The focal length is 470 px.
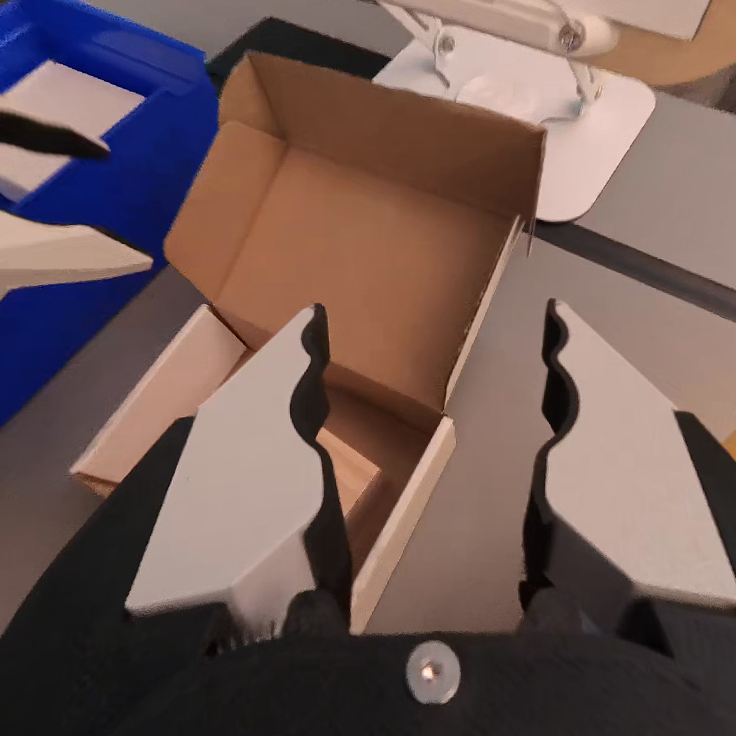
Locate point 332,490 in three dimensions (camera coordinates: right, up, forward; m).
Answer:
(-0.005, -0.019, 0.079)

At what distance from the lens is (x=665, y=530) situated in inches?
2.53

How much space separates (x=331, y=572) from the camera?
0.08 meters

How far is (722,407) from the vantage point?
240 millimetres

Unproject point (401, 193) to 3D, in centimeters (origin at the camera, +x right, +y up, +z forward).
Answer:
(1.9, 9.0, 24.0)

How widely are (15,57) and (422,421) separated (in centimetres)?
43.2

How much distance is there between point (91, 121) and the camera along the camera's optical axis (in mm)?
370

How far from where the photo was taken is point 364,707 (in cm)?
5.0

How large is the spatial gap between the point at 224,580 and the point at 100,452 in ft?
0.72

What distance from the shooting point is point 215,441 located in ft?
0.30

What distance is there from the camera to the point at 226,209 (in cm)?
25.7

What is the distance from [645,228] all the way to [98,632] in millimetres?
347

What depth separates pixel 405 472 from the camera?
0.27 meters

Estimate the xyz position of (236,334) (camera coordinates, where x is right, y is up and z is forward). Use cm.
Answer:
(-7.6, 2.1, 30.5)

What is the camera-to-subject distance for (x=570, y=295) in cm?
28.9
